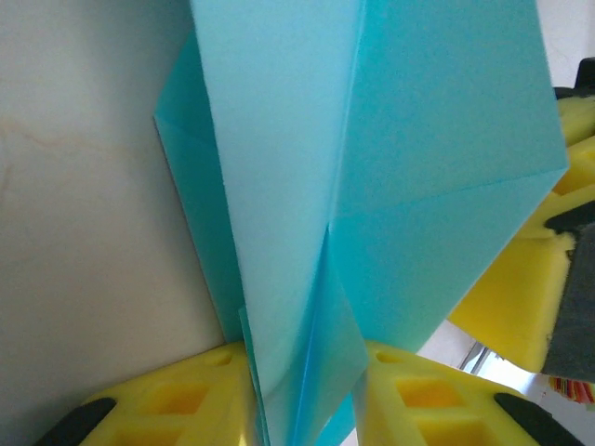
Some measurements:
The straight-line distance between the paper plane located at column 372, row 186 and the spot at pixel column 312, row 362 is two inches.
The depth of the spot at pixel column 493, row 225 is three inches.
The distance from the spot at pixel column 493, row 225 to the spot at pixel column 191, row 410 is three inches.
